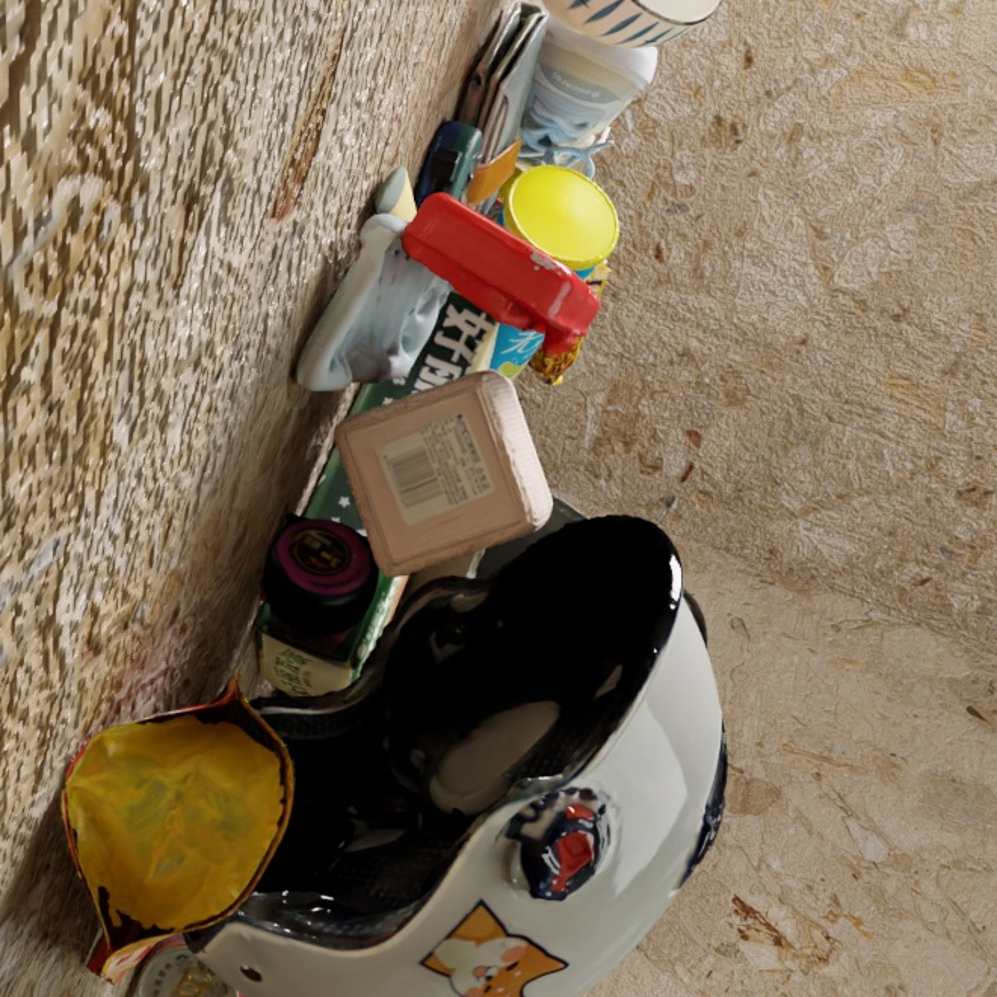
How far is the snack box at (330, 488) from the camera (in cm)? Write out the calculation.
Edges: (453, 298), (292, 695)
Actual size ≈ 25.4 cm
Size in pixels = √((453 - 292)² + (695 - 298)²) = 428 px
Focal length ≈ 1390 px
Depth = focal length · actual size / size in pixels = 1390 · 25.4 / 428 = 82.5 cm
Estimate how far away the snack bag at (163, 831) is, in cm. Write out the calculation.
Edges: (70, 852), (294, 769)
Actual size ≈ 9.4 cm
Size in pixels = √((294 - 70)² + (852 - 769)²) = 239 px
Depth = focal length · actual size / size in pixels = 1390 · 9.4 / 239 = 54.7 cm
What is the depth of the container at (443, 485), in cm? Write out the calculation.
Edges: (355, 503), (533, 441)
Actual size ≈ 9.3 cm
Size in pixels = √((533 - 355)² + (503 - 441)²) = 188 px
Depth = focal length · actual size / size in pixels = 1390 · 9.3 / 188 = 68.8 cm
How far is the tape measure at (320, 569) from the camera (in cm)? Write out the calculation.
Edges: (320, 519), (320, 637)
Actual size ≈ 5.9 cm
Size in pixels = 637 - 519 = 118 px
Depth = focal length · actual size / size in pixels = 1390 · 5.9 / 118 = 69.5 cm
